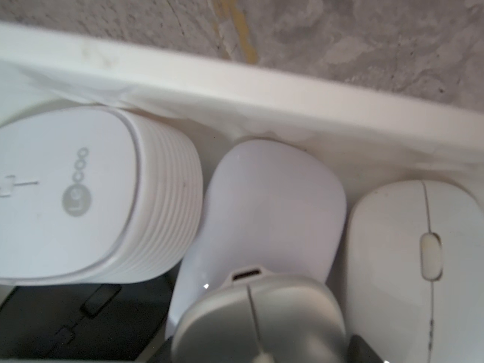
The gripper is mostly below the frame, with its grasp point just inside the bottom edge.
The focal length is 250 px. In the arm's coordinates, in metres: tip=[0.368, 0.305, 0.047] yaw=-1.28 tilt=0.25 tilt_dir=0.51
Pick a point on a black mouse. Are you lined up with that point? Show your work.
Black mouse: pixel (77, 318)
Going straight down, the gripper lands at: (269, 348)
Offset right in the image ≈ -0.076 m
Offset up in the image ≈ 0.007 m
Image right, in the arm's axes = (cos(yaw), sin(yaw)) = (cos(-1.28), sin(-1.28)) = (0.287, -0.958)
Image up, in the arm's axes = (-sin(yaw), cos(yaw)) = (0.958, 0.287)
Move = offset right · image right + offset up · image up = -0.076 · (0.287, -0.958) + 0.007 · (0.958, 0.287) = (-0.015, 0.075) m
Target = tip + move = (0.368, 0.305) + (-0.015, 0.075) = (0.353, 0.380) m
Distance to move = √((-0.015)² + 0.075²) = 0.076 m
Lined up (within 0.02 m)? 0.076 ≥ 0.02, so no
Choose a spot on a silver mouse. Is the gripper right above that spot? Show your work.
Silver mouse: pixel (217, 326)
Going straight down, the gripper lands at: (269, 348)
Offset right in the image ≈ -0.014 m
Offset up in the image ≈ 0.024 m
Image right, in the arm's axes = (cos(yaw), sin(yaw)) = (cos(-1.28), sin(-1.28)) = (0.287, -0.958)
Image up, in the arm's axes = (-sin(yaw), cos(yaw)) = (0.958, 0.287)
Move = offset right · image right + offset up · image up = -0.014 · (0.287, -0.958) + 0.024 · (0.958, 0.287) = (0.019, 0.020) m
Target = tip + move = (0.368, 0.305) + (0.019, 0.020) = (0.387, 0.325) m
Distance to move = √(0.019² + 0.020²) = 0.028 m
Lined up (within 0.02 m)? 0.028 ≥ 0.02, so no
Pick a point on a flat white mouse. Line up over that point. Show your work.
Flat white mouse: pixel (420, 256)
Going straight down, the gripper lands at: (269, 348)
Offset right in the image ≈ 0.055 m
Offset up in the image ≈ 0.034 m
Image right, in the arm's axes = (cos(yaw), sin(yaw)) = (cos(-1.28), sin(-1.28)) = (0.287, -0.958)
Image up, in the arm's axes = (-sin(yaw), cos(yaw)) = (0.958, 0.287)
Move = offset right · image right + offset up · image up = 0.055 · (0.287, -0.958) + 0.034 · (0.958, 0.287) = (0.048, -0.043) m
Target = tip + move = (0.368, 0.305) + (0.048, -0.043) = (0.416, 0.262) m
Distance to move = √(0.048² + (-0.043)²) = 0.064 m
Lined up before moving (within 0.02 m)? 0.064 ≥ 0.02, so no
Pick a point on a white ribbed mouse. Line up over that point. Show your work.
White ribbed mouse: pixel (52, 201)
Going straight down, the gripper lands at: (269, 348)
Offset right in the image ≈ -0.066 m
Offset up in the image ≈ 0.054 m
Image right, in the arm's axes = (cos(yaw), sin(yaw)) = (cos(-1.28), sin(-1.28)) = (0.287, -0.958)
Image up, in the arm's axes = (-sin(yaw), cos(yaw)) = (0.958, 0.287)
Move = offset right · image right + offset up · image up = -0.066 · (0.287, -0.958) + 0.054 · (0.958, 0.287) = (0.033, 0.079) m
Target = tip + move = (0.368, 0.305) + (0.033, 0.079) = (0.401, 0.384) m
Distance to move = √(0.033² + 0.079²) = 0.086 m
Lined up before moving (within 0.02 m)? 0.086 ≥ 0.02, so no
